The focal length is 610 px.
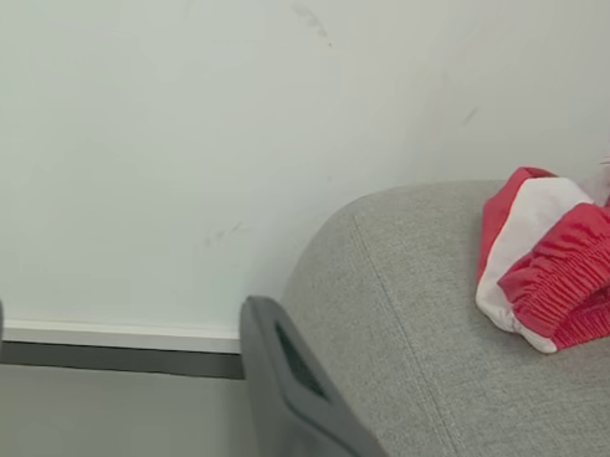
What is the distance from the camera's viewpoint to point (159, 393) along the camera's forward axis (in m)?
0.719

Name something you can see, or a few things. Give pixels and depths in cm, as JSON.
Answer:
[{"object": "white-striped red garment", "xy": [567, 276], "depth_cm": 31.1}]

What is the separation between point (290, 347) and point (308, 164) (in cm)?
55.2

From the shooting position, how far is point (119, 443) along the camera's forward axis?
63.9 cm

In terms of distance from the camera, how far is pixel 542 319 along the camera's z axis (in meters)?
0.312

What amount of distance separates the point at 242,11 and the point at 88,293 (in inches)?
13.90

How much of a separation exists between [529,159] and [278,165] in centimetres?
24.3

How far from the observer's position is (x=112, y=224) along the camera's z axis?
2.098ft

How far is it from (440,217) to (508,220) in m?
0.075

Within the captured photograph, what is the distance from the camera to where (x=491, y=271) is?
367mm

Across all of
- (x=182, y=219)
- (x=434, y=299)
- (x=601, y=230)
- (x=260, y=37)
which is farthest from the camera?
(x=182, y=219)

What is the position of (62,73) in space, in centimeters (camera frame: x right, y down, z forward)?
(-22.9, -15.2, 55.4)

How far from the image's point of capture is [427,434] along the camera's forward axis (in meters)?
0.308

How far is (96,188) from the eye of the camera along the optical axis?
61.6 centimetres

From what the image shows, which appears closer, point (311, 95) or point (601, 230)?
point (601, 230)

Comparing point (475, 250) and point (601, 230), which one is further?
point (475, 250)

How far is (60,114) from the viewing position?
22.52 inches

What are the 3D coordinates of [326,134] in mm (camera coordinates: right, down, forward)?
(17, -92, 630)
